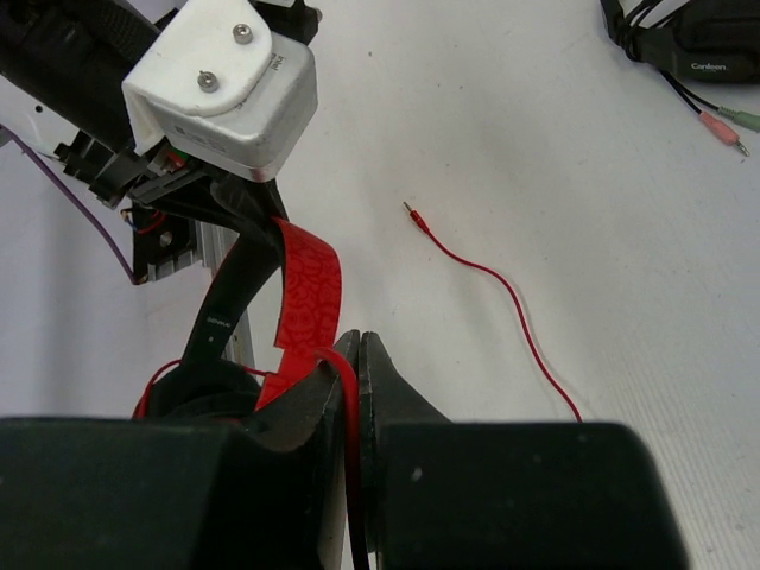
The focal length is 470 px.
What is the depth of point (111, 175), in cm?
21.8
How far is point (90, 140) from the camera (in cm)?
45.5
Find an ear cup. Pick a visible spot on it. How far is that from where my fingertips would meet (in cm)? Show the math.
Where the fingertips would meet: pixel (360, 343), depth ≈ 14.9 cm
Ear cup: pixel (194, 380), depth ≈ 30.6 cm
Ahead = object depth - fingertip depth = 30.6 - 14.9 = 15.7 cm
Right of the fingertips ≈ -11.7 cm
Down from the fingertips ≈ 4.2 cm
Distance = √(ahead² + right² + down²) = √(15.7² + (-11.7)² + 4.2²) = 20.0 cm
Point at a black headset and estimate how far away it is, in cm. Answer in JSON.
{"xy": [705, 40], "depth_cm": 32.2}
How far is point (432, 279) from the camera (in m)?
0.414
